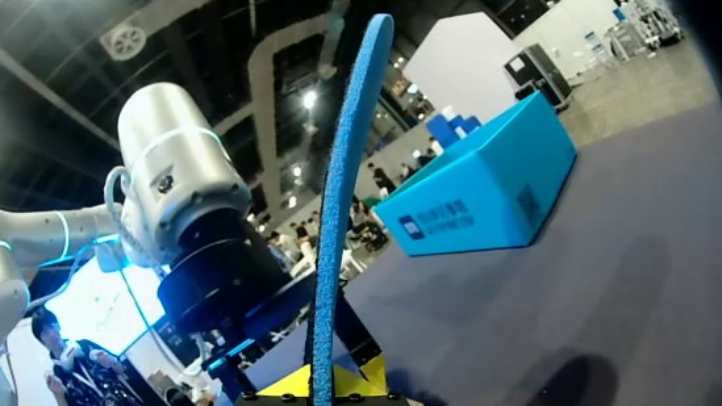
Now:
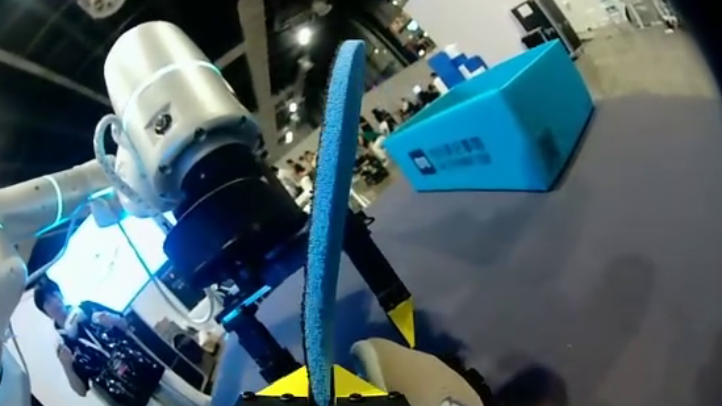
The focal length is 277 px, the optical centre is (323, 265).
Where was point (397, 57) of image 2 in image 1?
[398, 121]
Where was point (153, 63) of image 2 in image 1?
[161, 125]
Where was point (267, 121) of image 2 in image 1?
[271, 183]
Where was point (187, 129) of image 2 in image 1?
[186, 191]
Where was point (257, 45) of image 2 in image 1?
[264, 106]
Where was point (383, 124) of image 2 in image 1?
[383, 190]
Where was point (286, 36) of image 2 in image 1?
[292, 98]
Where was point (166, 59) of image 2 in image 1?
[172, 123]
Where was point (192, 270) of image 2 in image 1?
[181, 314]
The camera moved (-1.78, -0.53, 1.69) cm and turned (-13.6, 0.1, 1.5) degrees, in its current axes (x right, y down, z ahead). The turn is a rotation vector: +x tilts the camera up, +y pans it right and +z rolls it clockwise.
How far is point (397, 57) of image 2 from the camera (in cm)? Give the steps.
In image 1: (398, 121)
Lens distortion: too large to triangulate
Depth ≈ 525.8 cm
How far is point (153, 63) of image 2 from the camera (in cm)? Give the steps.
In image 1: (161, 125)
Lens distortion: too large to triangulate
Depth ≈ 15.2 cm
